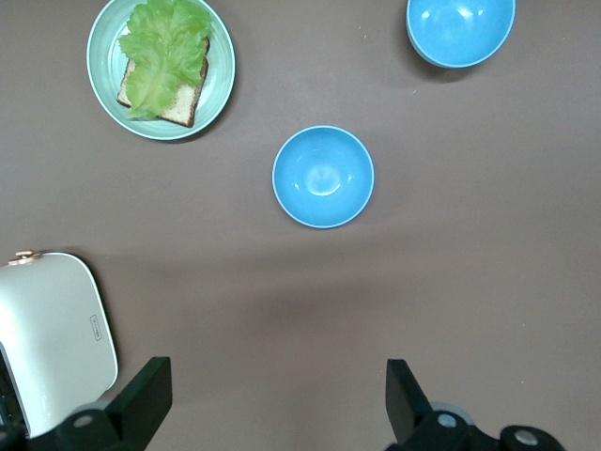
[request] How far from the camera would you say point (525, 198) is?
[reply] About 53.3 centimeters.
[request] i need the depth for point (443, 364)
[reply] About 57.5 centimeters.
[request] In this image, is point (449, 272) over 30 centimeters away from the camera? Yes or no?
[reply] Yes.
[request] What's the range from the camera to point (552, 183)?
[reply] About 52.9 centimeters.
